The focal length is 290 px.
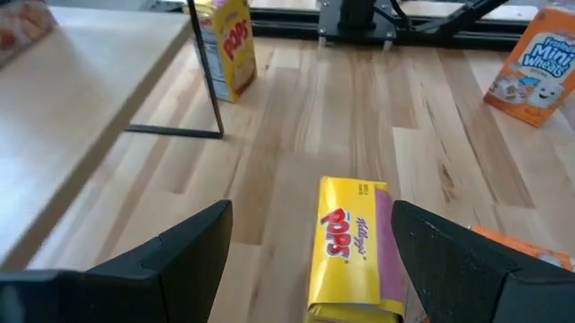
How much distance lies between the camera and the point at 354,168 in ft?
1.06

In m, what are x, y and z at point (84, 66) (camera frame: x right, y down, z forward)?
(-0.138, -0.065, 0.193)

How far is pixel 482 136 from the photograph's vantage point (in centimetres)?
35.3

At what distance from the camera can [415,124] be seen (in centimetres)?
36.8

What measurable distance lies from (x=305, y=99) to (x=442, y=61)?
0.790 ft

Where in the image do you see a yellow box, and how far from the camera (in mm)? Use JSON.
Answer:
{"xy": [228, 45], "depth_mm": 347}

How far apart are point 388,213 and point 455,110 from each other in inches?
12.09

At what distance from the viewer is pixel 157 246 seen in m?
0.07

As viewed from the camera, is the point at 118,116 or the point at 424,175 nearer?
the point at 118,116

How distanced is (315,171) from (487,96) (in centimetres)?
26.4

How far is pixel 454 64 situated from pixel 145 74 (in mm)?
452

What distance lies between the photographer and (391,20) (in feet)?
1.59

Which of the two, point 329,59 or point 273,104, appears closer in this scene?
point 273,104

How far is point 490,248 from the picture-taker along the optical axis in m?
0.07

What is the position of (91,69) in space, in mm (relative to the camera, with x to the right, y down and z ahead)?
(-131, -63, 191)

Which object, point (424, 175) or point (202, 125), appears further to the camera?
point (202, 125)

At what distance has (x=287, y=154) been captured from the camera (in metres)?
0.34

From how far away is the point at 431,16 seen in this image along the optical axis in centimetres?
51.2
